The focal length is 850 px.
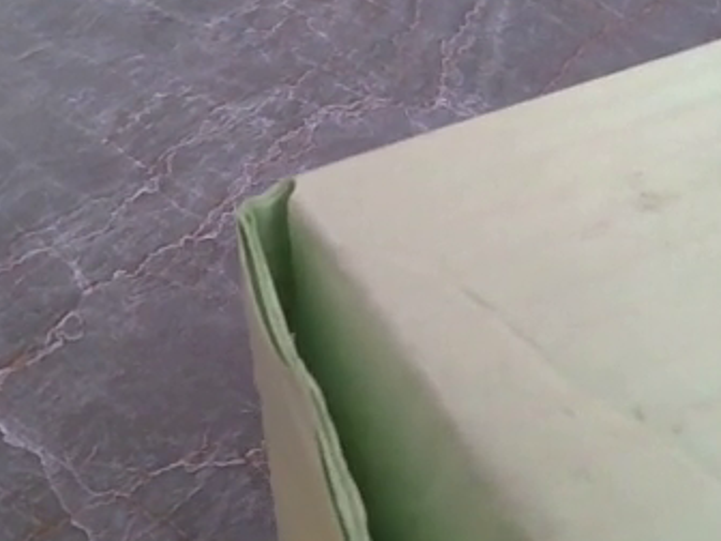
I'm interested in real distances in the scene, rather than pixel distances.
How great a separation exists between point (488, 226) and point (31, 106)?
16.2cm

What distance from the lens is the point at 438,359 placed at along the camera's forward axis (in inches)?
2.68

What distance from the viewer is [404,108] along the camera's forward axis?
0.769 feet

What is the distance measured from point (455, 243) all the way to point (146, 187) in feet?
0.436

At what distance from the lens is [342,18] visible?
25.9 centimetres

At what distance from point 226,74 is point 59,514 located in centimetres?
13.0

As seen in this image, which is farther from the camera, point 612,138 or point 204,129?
point 204,129

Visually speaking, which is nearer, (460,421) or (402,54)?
(460,421)

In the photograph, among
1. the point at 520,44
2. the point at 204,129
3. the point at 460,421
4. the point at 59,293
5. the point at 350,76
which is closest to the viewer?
the point at 460,421

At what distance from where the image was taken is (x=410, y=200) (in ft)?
0.267

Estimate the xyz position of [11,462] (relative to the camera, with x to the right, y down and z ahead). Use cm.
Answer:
(-6.1, 3.3, 14.5)

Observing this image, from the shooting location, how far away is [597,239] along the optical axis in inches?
2.96

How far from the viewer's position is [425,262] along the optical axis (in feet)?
0.247

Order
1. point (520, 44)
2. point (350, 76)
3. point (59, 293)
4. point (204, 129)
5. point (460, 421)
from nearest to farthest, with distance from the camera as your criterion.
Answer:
point (460, 421)
point (59, 293)
point (204, 129)
point (350, 76)
point (520, 44)

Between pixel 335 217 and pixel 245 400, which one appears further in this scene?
pixel 245 400

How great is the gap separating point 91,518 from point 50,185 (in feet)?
0.269

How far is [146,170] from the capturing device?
0.653 feet

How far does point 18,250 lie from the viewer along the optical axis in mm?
177

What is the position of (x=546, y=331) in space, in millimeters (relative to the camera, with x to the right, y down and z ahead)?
(15, 5, 69)

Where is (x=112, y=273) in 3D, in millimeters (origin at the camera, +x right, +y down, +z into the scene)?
(-52, 1, 177)

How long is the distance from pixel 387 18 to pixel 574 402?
0.218 meters

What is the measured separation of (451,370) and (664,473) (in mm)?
18

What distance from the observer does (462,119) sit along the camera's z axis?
9.30 inches
